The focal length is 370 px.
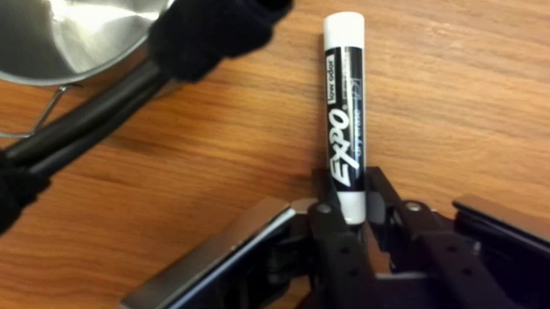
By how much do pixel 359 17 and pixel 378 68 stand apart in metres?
0.036

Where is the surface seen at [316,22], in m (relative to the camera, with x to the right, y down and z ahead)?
(0.022, -0.070, 0.194)

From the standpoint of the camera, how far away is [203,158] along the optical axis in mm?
200

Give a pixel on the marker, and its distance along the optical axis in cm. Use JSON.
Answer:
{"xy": [345, 120], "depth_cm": 16.1}

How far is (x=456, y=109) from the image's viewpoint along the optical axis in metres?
0.188

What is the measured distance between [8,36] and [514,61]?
0.241 meters

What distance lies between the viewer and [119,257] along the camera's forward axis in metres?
0.204

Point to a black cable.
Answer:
(102, 105)

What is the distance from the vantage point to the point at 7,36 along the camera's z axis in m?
0.165

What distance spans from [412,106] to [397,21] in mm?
45

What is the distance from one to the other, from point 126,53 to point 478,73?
0.548ft

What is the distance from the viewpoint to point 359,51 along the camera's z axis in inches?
6.41

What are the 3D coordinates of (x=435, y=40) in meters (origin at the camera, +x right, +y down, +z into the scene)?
(0.083, -0.060, 0.189)

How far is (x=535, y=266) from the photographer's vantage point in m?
0.099

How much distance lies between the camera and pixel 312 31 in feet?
0.636

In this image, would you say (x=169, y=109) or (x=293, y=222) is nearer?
(x=293, y=222)

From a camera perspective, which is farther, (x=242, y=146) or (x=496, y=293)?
(x=242, y=146)

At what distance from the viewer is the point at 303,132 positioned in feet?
0.636

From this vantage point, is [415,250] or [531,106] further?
[531,106]
